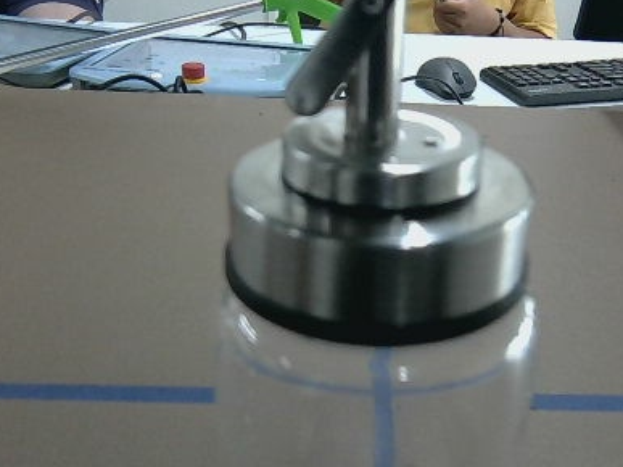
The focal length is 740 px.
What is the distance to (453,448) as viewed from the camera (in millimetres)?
167

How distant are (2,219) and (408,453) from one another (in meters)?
0.37

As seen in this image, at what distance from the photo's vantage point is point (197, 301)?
1.267 feet

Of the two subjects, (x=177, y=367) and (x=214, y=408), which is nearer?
(x=214, y=408)

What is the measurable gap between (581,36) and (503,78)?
28.6 cm

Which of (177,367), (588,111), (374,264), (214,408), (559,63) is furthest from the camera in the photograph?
(559,63)

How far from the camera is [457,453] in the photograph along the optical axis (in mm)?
169

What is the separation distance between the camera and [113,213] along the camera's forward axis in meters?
0.47

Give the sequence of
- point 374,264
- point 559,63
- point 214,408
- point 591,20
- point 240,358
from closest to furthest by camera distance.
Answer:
point 374,264 < point 240,358 < point 214,408 < point 591,20 < point 559,63

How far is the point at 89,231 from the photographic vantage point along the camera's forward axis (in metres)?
0.45

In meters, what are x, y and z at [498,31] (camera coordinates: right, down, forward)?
(0.372, -0.403, 1.463)

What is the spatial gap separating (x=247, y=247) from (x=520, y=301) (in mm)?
73

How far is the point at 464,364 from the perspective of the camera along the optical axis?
0.16 metres

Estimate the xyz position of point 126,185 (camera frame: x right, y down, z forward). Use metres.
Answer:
(-0.122, -0.031, 0.507)

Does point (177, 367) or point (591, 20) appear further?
point (591, 20)

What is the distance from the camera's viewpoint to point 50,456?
293 mm

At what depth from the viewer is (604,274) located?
411mm

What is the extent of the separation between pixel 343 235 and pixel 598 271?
12.87 inches

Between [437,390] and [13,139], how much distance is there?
19.57 inches

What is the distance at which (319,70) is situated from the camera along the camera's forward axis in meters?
0.12

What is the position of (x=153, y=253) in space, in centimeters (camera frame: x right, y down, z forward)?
(-8.8, 1.1, 42.9)

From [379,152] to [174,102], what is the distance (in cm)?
54.8

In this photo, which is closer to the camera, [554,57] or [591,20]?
[591,20]
